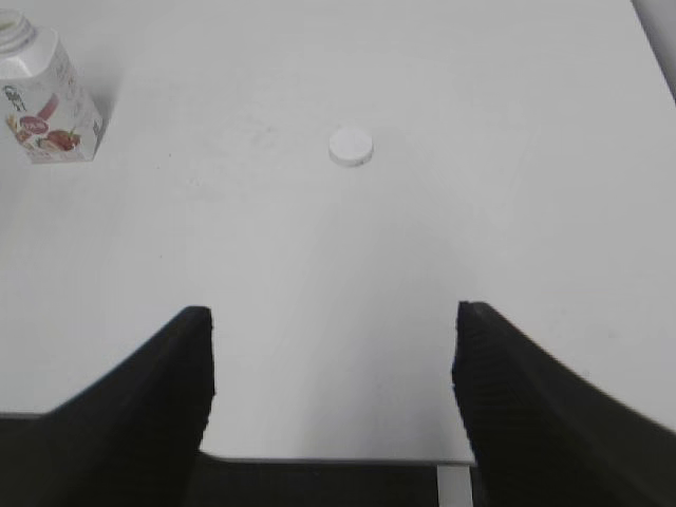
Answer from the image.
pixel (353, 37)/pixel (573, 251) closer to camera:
Pixel (573, 251).
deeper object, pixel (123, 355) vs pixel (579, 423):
Pixel (123, 355).
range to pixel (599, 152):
45.4 centimetres.
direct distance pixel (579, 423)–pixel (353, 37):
51.8 centimetres.
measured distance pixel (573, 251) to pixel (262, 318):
24.3 centimetres.
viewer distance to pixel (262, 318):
37.9 centimetres.
